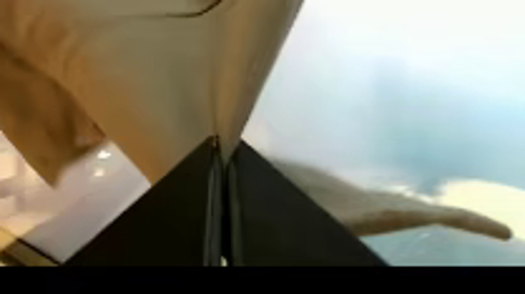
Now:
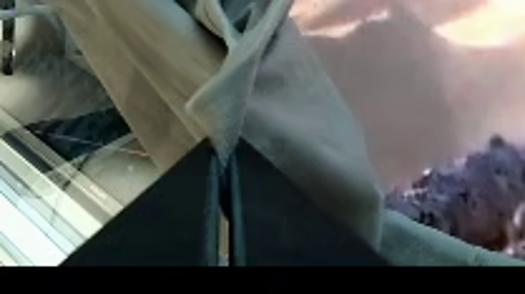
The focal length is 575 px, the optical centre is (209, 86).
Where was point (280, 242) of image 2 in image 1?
on the gripper
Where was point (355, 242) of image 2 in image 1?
on the gripper
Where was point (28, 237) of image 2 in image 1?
out of view
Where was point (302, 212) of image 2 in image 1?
on the gripper
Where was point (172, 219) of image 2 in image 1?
on the gripper
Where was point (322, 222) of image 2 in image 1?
on the gripper
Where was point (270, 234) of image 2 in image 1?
on the gripper
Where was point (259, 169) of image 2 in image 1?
on the gripper
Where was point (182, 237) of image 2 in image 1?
on the gripper
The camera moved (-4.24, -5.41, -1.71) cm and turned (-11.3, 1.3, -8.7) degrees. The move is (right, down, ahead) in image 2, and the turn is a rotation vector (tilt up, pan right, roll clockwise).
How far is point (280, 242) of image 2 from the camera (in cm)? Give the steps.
Match in image 1: it moves with the camera, so can't triangulate
Estimated depth ~ 10.4 cm
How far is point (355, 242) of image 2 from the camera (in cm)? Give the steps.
Match in image 1: it moves with the camera, so can't triangulate
Estimated depth ~ 10.4 cm
